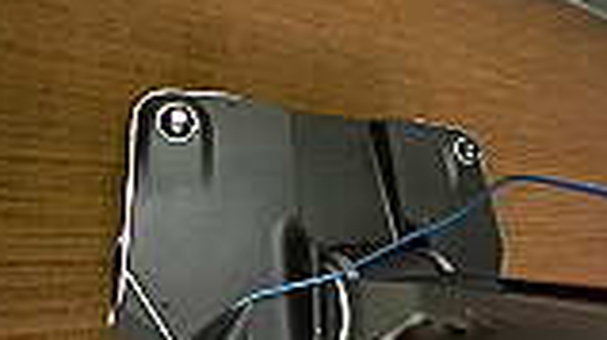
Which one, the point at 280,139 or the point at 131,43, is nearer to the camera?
the point at 280,139

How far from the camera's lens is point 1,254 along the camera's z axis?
574 millimetres

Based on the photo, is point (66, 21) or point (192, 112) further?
point (66, 21)

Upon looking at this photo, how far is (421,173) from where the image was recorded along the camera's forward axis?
641 millimetres

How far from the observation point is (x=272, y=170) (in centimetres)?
51.7

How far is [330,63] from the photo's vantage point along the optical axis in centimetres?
85.3

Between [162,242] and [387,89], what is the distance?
0.670 m

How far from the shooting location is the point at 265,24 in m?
0.862

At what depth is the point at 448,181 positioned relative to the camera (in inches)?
26.17

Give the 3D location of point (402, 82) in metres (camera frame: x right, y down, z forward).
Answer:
(0.263, -0.234, 0.927)

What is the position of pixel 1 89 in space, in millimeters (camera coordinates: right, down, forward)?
(-554, -147, 627)

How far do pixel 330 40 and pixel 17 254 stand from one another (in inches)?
31.22

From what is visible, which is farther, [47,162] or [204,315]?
[47,162]

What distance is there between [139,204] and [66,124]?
0.359 meters

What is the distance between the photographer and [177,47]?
757mm

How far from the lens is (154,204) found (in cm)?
44.0

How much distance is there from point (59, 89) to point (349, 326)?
0.681 metres
